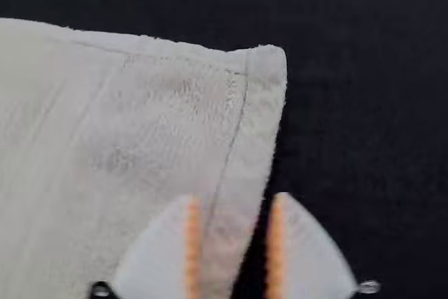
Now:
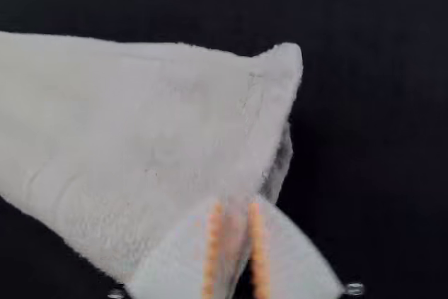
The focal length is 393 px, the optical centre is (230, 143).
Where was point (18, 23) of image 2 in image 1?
out of view
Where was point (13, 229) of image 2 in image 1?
out of view
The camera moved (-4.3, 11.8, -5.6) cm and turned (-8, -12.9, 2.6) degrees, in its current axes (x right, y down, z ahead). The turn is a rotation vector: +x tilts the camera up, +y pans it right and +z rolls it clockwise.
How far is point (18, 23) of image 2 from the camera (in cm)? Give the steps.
Match in image 1: out of view, so can't triangulate
Estimated depth ≈ 26.6 cm
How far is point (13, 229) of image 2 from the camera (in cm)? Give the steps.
Match in image 1: out of view, so can't triangulate
Estimated depth ≈ 19.2 cm
